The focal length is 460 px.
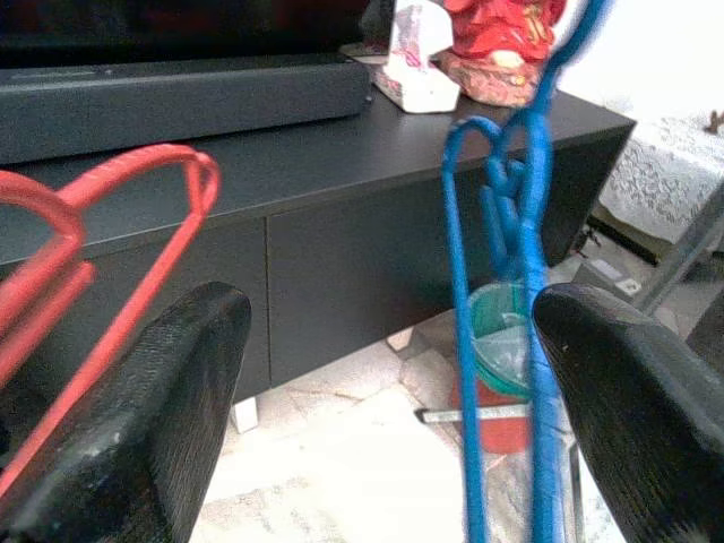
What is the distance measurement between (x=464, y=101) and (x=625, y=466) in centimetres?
85.7

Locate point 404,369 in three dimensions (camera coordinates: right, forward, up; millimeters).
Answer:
(85, 1012, -219)

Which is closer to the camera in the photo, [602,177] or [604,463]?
[604,463]

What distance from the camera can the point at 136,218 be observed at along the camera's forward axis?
1.497 ft

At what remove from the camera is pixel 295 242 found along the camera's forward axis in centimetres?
56.0

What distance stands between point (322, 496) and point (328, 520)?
4.4 cm

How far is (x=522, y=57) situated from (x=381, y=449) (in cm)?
78.2

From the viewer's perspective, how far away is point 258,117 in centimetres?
62.1

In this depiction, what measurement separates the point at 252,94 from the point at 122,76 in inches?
5.97

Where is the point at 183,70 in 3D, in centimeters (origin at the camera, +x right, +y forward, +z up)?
(-22.3, 56.2, 24.4)

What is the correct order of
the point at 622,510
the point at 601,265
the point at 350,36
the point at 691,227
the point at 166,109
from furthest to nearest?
the point at 601,265, the point at 350,36, the point at 166,109, the point at 691,227, the point at 622,510

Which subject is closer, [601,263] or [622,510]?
[622,510]

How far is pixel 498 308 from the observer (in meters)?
0.893

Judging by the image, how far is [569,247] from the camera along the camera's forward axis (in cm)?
103.4

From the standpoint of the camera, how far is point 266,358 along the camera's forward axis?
0.657m

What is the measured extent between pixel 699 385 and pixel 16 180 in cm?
16.8

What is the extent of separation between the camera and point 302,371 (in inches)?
28.30

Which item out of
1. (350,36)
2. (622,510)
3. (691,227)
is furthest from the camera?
(350,36)

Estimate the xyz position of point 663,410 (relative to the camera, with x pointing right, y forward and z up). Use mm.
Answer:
(41, 63, -19)

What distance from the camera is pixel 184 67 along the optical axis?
1.897ft

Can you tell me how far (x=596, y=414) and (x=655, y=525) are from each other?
1.8cm

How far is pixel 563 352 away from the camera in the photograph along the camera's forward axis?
0.091 metres

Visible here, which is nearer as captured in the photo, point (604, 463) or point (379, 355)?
point (604, 463)
